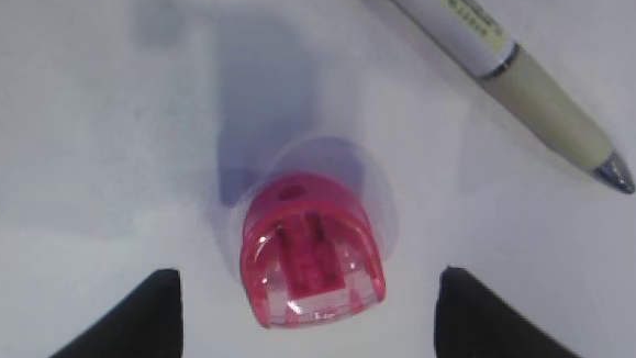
Prompt: In gripper coordinates, how is the pink sharpener near (312,250) offset from the fingertips?
Response: 0.001 meters right, 0.003 meters up, 0.019 meters forward.

